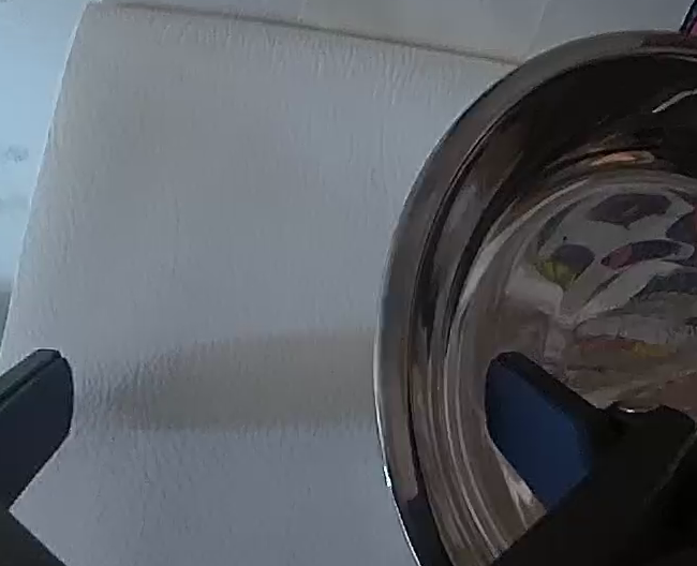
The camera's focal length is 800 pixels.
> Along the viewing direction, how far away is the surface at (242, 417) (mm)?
165 mm
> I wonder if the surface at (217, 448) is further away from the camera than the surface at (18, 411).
yes
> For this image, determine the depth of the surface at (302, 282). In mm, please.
177 mm
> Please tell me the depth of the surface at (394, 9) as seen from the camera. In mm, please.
204 mm
